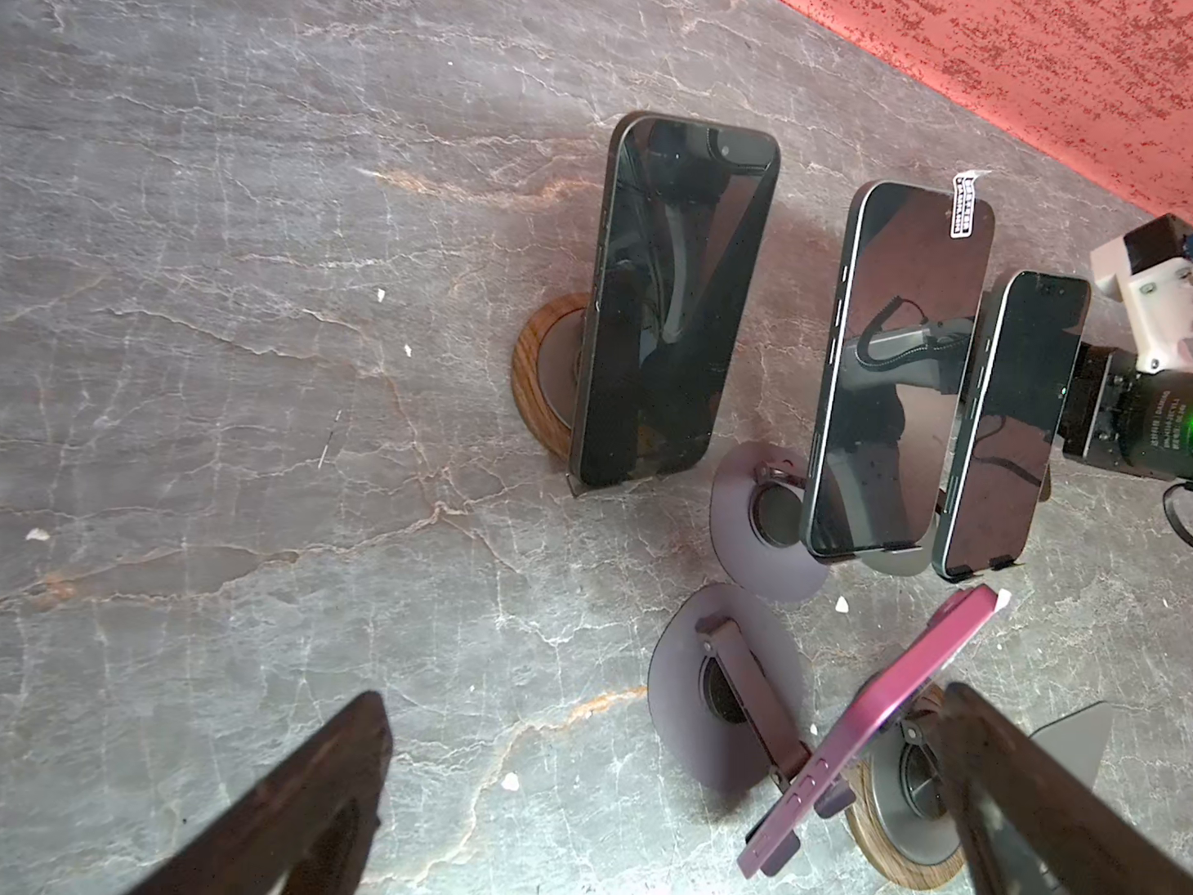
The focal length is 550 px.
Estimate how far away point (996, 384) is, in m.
0.260
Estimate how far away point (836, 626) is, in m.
0.311
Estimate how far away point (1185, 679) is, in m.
0.420
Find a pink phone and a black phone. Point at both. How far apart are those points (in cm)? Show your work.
Pink phone: at (971, 606), depth ≈ 16.5 cm
Black phone: at (694, 173), depth ≈ 20.0 cm
Difference across the image ≈ 15.7 cm
Depth difference = 20.0 − 16.5 = 3.5 cm
Distance = √(difference across the image² + depth difference²) = √(15.7² + 3.5²) = 16.1 cm
